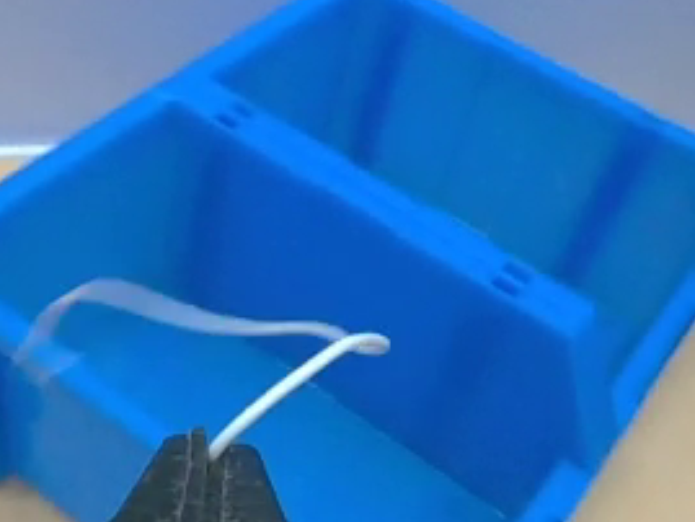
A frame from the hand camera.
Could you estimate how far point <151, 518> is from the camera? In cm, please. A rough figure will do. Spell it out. eleven centimetres
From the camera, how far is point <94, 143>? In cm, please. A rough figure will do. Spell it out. forty centimetres
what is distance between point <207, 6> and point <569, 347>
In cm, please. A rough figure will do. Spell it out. twenty-seven centimetres
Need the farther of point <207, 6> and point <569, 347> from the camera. point <207, 6>
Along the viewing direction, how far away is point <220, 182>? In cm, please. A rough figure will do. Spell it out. forty-four centimetres
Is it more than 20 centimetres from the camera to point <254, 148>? yes
